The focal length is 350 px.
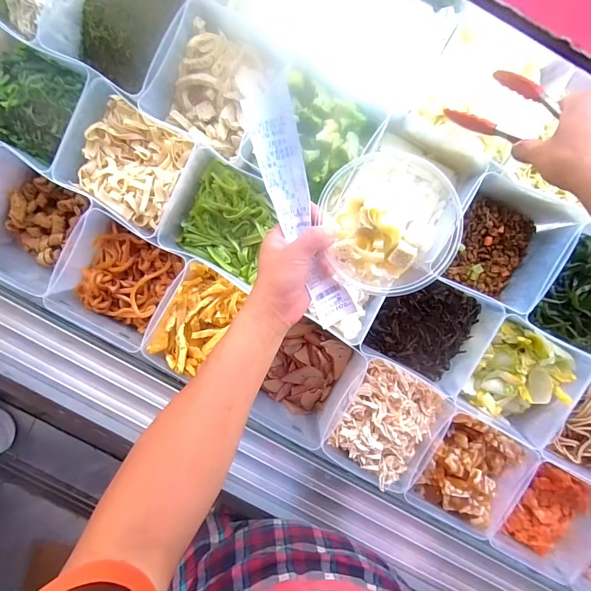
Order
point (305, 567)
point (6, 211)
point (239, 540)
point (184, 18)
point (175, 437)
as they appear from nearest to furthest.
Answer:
point (175, 437) → point (305, 567) → point (239, 540) → point (184, 18) → point (6, 211)

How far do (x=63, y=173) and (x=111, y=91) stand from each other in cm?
14.2

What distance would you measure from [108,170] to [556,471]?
937mm

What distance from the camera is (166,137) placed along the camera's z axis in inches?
20.45

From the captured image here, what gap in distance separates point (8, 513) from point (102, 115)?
1381mm

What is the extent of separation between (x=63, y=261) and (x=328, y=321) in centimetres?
41.3

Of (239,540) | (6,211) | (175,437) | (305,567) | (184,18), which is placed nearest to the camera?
(175,437)

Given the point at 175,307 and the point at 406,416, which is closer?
the point at 175,307

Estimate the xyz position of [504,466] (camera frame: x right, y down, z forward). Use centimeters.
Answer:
(38.9, 31.9, 65.0)

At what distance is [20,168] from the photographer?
0.553 metres

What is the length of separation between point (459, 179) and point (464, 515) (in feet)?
2.003

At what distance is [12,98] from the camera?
20.26 inches

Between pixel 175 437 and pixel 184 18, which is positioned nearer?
pixel 175 437

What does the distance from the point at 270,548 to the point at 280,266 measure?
30.7cm

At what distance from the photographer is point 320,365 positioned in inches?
27.26

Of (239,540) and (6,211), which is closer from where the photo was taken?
(239,540)

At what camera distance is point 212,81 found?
1.829 feet

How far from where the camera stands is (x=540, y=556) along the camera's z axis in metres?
0.668

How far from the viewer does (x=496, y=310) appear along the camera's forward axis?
1.904 feet

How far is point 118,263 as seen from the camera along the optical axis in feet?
1.967

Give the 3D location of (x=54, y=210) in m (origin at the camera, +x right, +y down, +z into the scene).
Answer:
(-0.406, -0.144, 0.587)

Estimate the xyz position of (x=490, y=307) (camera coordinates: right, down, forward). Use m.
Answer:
(0.334, 0.021, 0.596)

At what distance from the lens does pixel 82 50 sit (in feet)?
1.799
